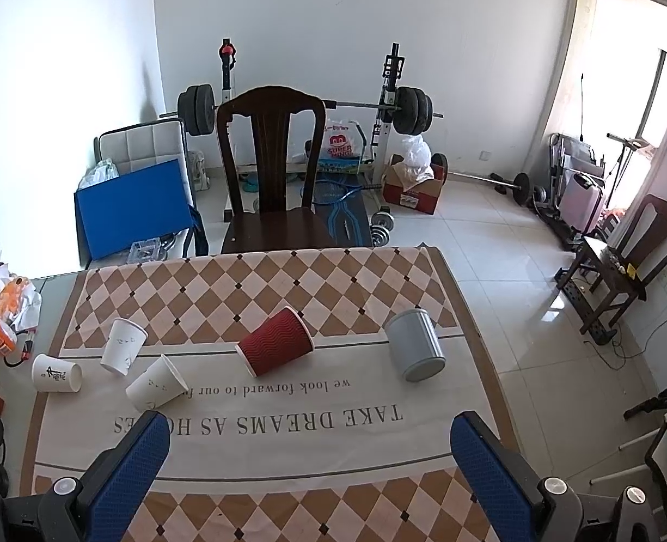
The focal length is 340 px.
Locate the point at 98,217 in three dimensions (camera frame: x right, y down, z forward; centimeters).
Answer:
(-87.6, -23.7, 103.9)

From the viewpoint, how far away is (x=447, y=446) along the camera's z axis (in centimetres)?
46.4

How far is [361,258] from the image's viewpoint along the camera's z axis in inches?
29.81

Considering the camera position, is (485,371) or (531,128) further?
(531,128)

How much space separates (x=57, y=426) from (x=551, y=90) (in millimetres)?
3411

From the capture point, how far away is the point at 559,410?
1.245 m

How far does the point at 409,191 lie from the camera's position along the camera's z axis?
2.175 m

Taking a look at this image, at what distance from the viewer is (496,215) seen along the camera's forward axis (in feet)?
7.898

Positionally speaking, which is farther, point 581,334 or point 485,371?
point 581,334

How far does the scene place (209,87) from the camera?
5.447ft

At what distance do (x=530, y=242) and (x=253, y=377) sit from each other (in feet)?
7.767

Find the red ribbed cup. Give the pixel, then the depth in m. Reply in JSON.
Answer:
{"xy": [276, 340], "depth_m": 0.503}

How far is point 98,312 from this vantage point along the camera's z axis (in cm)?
58.1

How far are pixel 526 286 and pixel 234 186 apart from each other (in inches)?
68.20

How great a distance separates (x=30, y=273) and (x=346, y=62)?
211.9cm

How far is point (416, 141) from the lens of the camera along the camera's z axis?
198.9 centimetres

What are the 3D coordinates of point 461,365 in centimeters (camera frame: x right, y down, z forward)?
(24.2, 17.0, 57.8)
